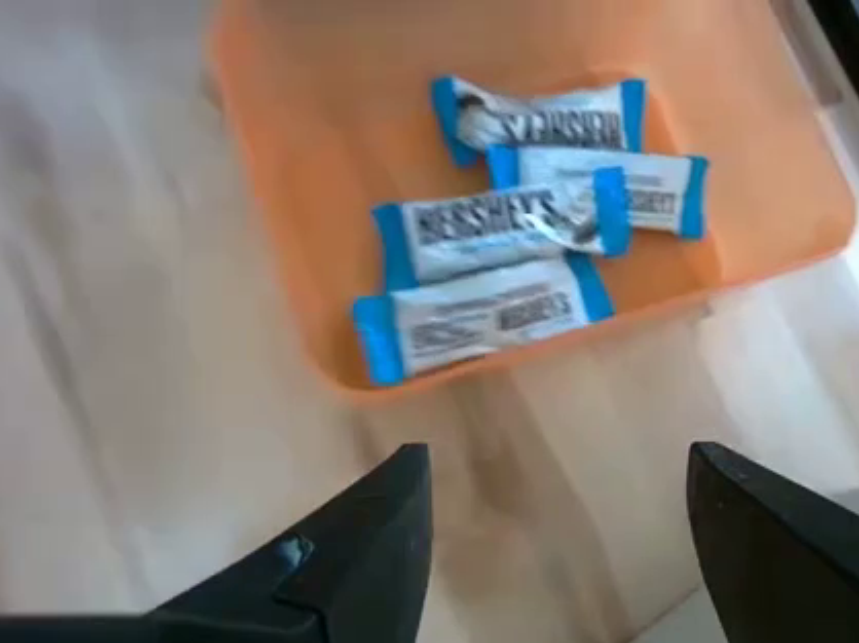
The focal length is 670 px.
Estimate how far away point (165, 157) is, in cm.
23.9
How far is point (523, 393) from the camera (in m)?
0.251
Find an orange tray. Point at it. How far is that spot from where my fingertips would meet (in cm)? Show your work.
Where the fingertips would meet: pixel (580, 478), depth ≈ 10.9 cm
Orange tray: pixel (327, 64), depth ≈ 22.7 cm
Ahead = object depth − fingertip depth = 22.7 − 10.9 = 11.8 cm
Right of the fingertips ≈ -7.5 cm
Down from the fingertips ≈ -12.1 cm
Straight-line distance = √(ahead² + right² + down²) = √(11.8² + (-7.5)² + (-12.1)²) = 18.5 cm
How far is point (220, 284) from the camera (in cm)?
23.4
